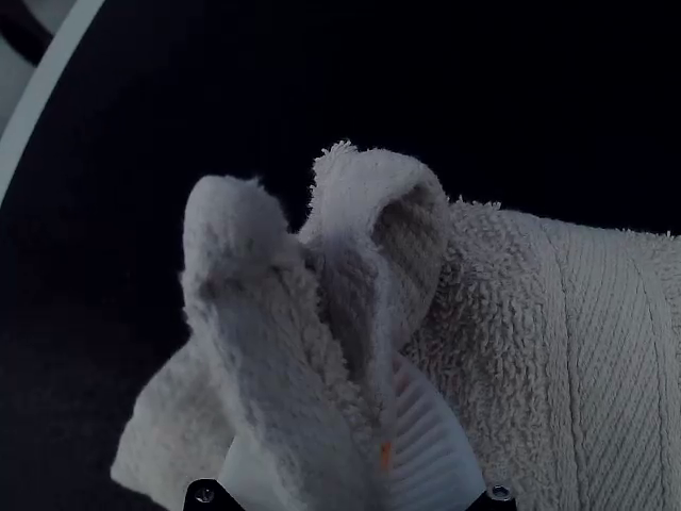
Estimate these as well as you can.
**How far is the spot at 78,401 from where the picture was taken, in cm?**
Roughly 32.2 centimetres.

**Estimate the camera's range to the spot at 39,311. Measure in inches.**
Roughly 15.3 inches.

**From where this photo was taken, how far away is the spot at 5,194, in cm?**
Roughly 53.8 centimetres.

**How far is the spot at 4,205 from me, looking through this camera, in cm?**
Roughly 52.4 centimetres.

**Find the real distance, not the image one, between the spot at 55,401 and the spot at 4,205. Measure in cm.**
Roughly 29.8 centimetres.

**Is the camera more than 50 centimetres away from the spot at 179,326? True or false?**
False.

